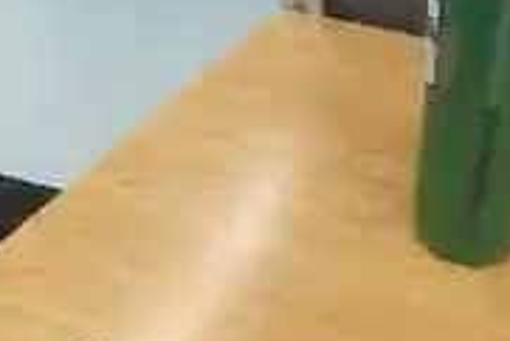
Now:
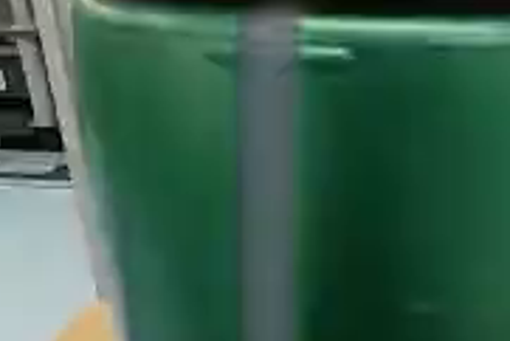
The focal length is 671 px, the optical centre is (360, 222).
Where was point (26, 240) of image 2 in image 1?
out of view
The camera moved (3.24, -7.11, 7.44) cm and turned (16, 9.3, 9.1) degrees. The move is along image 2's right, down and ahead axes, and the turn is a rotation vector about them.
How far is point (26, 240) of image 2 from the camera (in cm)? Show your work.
In image 1: out of view, so can't triangulate
Depth by eye ≈ 220.6 cm
